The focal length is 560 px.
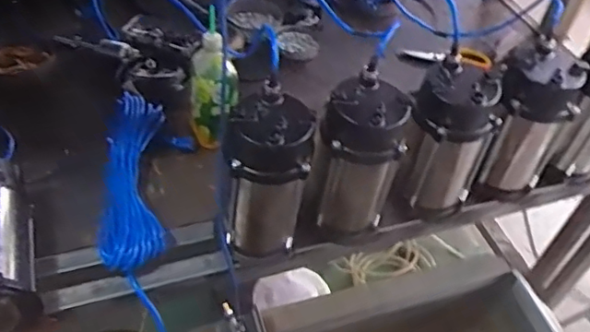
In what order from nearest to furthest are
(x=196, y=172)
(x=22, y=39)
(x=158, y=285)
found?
(x=158, y=285)
(x=196, y=172)
(x=22, y=39)

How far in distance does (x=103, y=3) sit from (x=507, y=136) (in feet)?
3.171

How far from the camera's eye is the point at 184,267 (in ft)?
2.801

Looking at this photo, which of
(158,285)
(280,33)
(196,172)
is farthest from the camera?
(280,33)

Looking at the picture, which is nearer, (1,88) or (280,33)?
(1,88)

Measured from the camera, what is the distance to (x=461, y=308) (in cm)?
92.8

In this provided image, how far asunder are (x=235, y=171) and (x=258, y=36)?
0.522 m

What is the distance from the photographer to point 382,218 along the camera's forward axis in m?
0.938

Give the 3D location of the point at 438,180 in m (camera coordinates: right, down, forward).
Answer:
(0.225, 0.022, 0.885)

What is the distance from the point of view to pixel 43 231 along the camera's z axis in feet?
3.067

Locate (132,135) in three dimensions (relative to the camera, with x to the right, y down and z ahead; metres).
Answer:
(-0.284, -0.054, 0.983)

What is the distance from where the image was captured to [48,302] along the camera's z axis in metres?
0.794

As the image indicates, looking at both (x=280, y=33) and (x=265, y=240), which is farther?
(x=280, y=33)

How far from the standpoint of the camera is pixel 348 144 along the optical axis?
0.770 meters

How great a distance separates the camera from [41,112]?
105.5 cm

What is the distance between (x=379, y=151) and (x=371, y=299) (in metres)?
0.224

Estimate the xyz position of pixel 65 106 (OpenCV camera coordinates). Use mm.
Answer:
(-434, -113, 1066)

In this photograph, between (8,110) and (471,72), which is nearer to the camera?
(471,72)

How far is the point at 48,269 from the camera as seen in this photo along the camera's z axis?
83.4 centimetres

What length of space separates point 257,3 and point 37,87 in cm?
50.0

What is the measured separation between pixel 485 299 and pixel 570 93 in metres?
0.351

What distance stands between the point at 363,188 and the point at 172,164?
0.367 m

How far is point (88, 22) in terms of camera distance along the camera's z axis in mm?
1318
